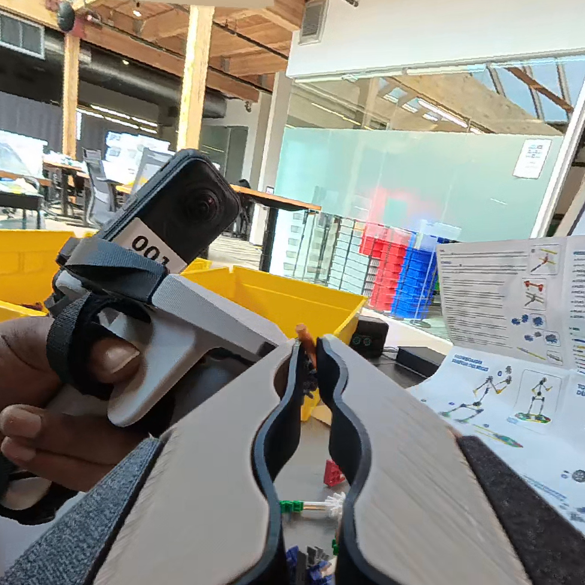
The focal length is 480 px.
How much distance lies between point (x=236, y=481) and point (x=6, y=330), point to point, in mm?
Close to 180 mm.
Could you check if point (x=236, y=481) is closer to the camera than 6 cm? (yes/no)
No
